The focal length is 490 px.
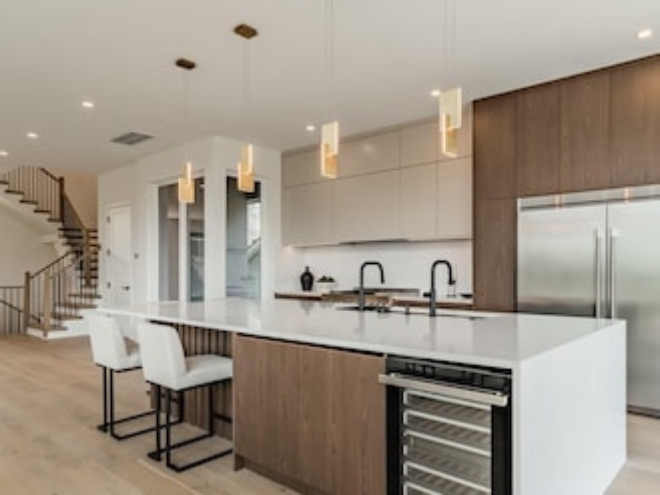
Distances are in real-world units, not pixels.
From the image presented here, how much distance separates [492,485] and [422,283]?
154 inches

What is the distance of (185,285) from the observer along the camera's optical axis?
643 cm

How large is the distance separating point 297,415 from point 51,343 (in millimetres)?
6868

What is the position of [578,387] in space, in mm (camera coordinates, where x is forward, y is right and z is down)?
(1865, 1040, 586)

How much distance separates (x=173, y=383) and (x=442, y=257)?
10.6 feet

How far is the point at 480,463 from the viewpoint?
164 centimetres

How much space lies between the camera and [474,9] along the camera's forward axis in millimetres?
2957

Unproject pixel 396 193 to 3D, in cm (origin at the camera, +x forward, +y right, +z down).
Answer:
(531, 77, -57)

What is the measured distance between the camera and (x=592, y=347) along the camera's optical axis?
199 centimetres

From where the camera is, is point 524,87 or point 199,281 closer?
point 524,87

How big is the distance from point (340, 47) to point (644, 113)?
232cm

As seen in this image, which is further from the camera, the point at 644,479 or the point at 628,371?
the point at 628,371

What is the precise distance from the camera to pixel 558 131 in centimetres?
391

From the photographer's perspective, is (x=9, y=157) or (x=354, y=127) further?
(x=9, y=157)

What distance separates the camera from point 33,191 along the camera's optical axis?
33.0 ft

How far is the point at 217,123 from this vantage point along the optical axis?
5.54 meters

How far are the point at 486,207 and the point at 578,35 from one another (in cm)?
160

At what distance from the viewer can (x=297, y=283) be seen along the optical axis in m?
6.76

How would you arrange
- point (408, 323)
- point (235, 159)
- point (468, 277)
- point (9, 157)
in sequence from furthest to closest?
point (9, 157) > point (235, 159) > point (468, 277) > point (408, 323)

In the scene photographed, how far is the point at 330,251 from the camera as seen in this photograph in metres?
6.47

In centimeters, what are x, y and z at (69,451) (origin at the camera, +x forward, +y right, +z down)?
(314, -157, 128)

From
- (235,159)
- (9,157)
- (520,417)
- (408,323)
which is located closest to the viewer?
(520,417)

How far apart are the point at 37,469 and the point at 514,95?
4.39 meters
